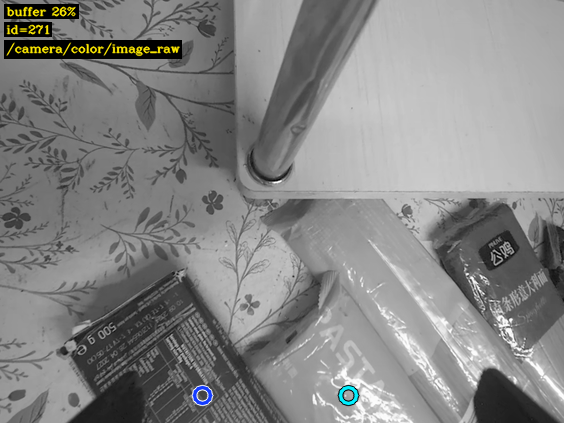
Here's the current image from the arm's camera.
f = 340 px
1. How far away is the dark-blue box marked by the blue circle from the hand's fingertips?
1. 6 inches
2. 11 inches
1
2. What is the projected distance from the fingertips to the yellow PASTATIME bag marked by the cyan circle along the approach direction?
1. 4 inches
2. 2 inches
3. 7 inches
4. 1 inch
1
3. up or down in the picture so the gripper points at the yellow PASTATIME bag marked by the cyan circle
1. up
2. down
2
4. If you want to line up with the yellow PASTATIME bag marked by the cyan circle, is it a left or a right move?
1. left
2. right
2
